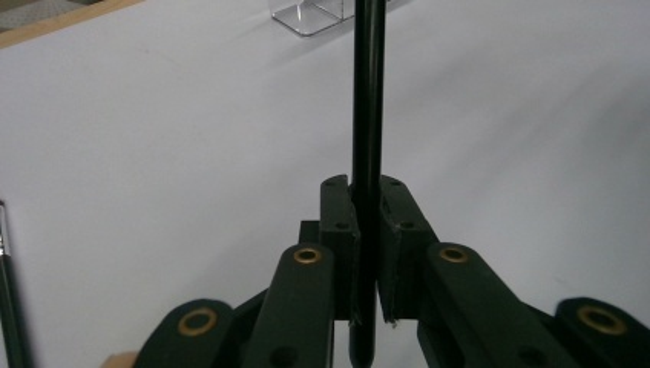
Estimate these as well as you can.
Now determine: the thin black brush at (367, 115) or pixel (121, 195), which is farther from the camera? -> pixel (121, 195)
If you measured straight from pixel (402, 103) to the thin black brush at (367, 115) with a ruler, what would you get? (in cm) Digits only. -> 17.1
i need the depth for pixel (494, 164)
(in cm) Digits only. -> 19.5
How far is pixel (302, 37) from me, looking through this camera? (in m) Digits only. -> 0.291
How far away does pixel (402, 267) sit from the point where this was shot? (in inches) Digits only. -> 2.9
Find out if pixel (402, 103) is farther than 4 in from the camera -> yes
